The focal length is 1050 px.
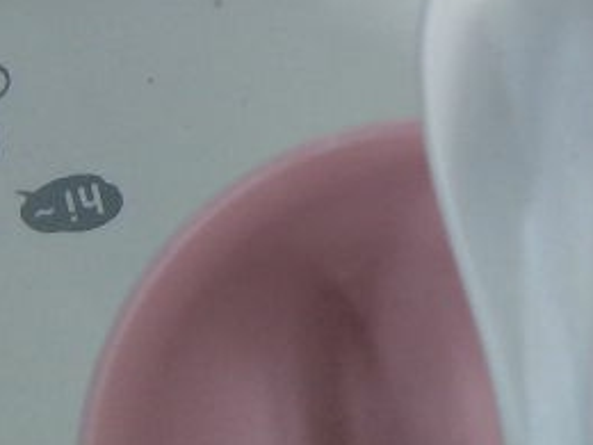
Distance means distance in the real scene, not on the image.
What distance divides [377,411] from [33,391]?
0.341 ft

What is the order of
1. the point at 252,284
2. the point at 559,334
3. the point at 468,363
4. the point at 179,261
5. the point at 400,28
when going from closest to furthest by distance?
1. the point at 559,334
2. the point at 179,261
3. the point at 252,284
4. the point at 468,363
5. the point at 400,28

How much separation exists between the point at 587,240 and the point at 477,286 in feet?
0.064

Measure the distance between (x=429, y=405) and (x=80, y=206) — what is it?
11.6 centimetres

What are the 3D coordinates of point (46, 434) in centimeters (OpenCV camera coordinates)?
(-6.8, 5.8, 31.4)

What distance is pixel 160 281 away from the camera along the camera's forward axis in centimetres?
21.3

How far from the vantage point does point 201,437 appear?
23.8 centimetres

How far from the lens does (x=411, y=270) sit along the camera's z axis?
25.3 centimetres

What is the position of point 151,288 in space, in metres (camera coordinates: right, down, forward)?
(-0.027, 0.012, 0.212)

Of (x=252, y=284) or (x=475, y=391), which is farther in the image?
(x=475, y=391)

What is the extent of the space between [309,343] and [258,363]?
14 mm

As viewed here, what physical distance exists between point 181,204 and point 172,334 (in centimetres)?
9.2

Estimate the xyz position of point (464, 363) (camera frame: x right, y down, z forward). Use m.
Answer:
(0.043, 0.036, 0.270)

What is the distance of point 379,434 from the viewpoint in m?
0.267

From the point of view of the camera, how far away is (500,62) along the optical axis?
19.7cm

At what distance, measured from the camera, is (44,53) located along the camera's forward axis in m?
0.317

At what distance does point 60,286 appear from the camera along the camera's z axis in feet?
1.034

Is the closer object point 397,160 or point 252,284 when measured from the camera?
point 397,160

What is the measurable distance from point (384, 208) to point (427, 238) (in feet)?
0.056

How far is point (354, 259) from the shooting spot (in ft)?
0.806

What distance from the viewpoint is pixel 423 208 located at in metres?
0.232

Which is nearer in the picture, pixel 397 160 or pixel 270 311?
pixel 397 160

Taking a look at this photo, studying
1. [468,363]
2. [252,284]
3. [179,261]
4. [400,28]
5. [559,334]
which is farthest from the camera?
[400,28]
